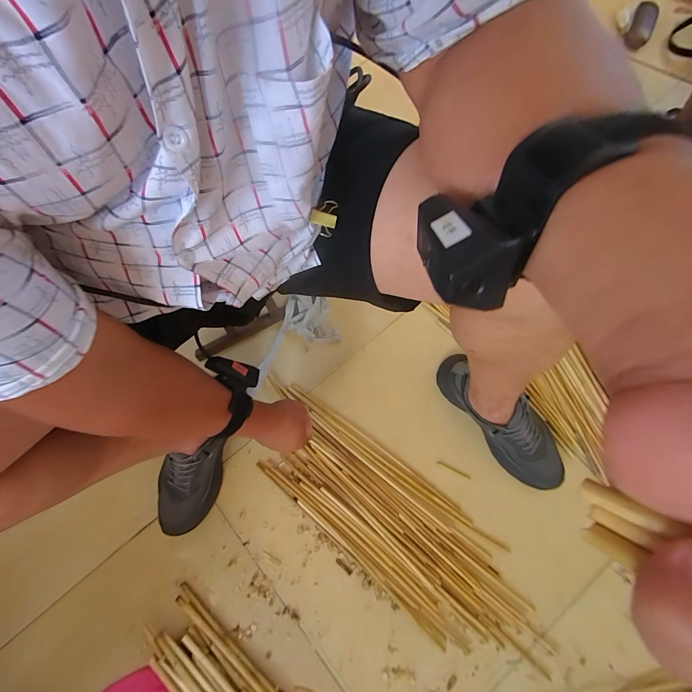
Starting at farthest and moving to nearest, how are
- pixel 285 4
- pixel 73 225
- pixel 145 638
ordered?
1. pixel 145 638
2. pixel 73 225
3. pixel 285 4

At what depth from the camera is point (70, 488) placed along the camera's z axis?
363 mm

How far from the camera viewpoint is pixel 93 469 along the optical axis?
38.4 centimetres

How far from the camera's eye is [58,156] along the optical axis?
0.151m

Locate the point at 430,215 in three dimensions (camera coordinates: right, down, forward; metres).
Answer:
(0.045, -0.069, 0.172)

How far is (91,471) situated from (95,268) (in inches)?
10.28

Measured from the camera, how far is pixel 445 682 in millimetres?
552

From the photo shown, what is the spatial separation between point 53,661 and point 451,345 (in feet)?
2.986

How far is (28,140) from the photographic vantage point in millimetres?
141

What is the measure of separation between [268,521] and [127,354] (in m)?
0.475

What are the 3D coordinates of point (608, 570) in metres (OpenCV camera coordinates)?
(0.474, 0.405, 0.581)

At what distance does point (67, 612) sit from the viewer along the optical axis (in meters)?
0.586

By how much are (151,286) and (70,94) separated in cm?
15.8

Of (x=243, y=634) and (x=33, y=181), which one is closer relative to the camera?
(x=33, y=181)

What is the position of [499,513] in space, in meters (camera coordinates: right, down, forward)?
(0.289, 0.316, 0.608)

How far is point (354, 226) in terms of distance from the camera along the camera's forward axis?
1.175 ft

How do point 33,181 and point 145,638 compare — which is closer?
point 33,181

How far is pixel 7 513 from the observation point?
0.317 metres

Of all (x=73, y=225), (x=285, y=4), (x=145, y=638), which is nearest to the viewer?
(x=285, y=4)

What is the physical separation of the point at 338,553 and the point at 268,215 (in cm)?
59.7

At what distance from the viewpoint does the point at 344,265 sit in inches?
15.00

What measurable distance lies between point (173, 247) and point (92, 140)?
0.096 metres

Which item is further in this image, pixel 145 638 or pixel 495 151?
pixel 145 638
